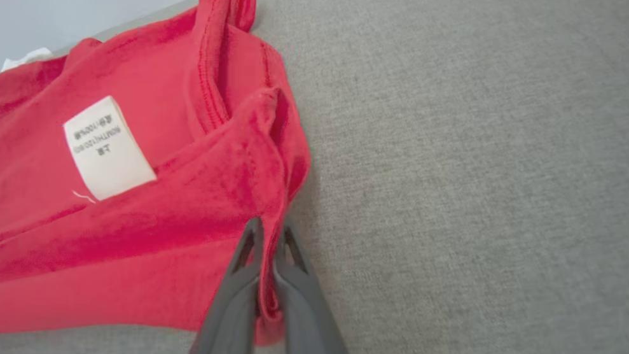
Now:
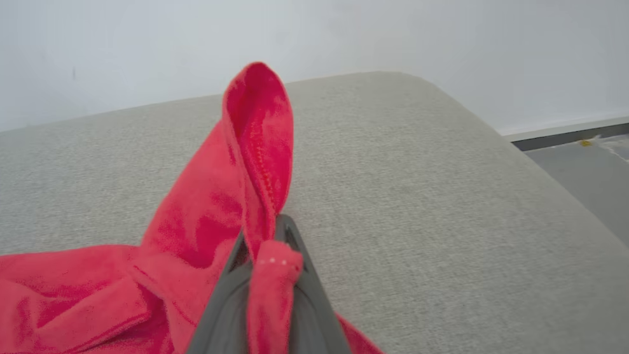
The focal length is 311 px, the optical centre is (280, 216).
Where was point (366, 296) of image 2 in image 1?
[577, 74]
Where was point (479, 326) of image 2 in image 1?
out of view
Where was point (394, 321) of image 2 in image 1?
[619, 93]
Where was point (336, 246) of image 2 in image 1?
[526, 35]
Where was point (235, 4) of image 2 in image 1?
out of view
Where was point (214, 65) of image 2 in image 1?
out of view
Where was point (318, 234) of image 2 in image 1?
[499, 27]
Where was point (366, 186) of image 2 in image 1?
out of view
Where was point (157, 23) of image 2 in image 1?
out of view
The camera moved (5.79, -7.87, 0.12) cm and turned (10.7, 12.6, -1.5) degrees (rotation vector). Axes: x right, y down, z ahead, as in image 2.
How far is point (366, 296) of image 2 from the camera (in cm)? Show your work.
Same point in image 1: (577, 74)
Lens distortion: too large to triangulate
Estimated depth ≈ 17.5 cm
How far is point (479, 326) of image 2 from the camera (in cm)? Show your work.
Same point in image 1: out of view, so can't triangulate
Estimated depth ≈ 16.1 cm
